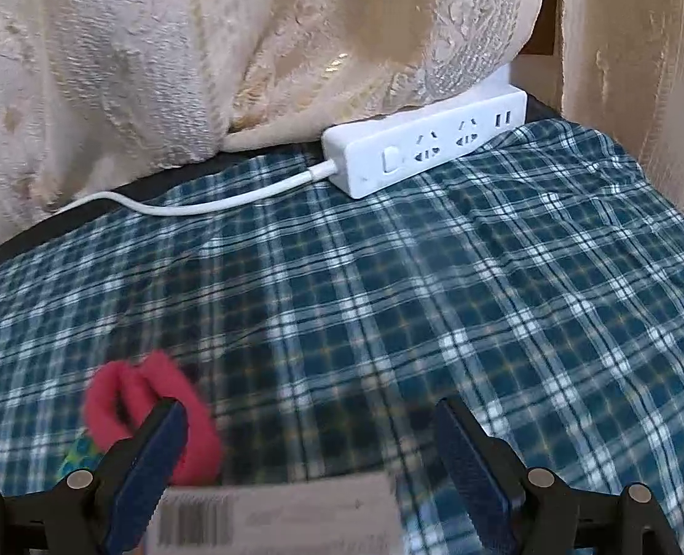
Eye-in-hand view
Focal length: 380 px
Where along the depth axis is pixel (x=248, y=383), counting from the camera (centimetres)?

~16.6 cm

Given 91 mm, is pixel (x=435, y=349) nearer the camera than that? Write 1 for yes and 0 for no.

0

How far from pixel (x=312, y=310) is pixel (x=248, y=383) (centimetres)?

~4.9 cm

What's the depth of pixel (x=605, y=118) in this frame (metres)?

~0.337 m

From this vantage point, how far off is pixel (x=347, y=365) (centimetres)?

~16.7 cm

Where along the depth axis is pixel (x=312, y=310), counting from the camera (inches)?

~7.5 in

